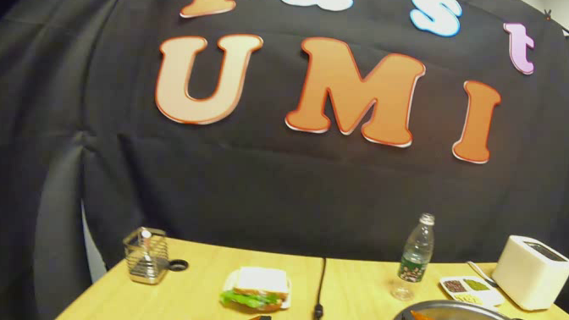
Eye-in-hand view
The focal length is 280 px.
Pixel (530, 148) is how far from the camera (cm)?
71.4 cm

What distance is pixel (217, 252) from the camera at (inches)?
26.0 in

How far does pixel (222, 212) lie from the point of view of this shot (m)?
0.798 m

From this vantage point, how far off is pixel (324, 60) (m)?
0.732 m

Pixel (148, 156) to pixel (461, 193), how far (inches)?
40.7 in

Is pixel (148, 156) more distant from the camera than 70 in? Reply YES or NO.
NO

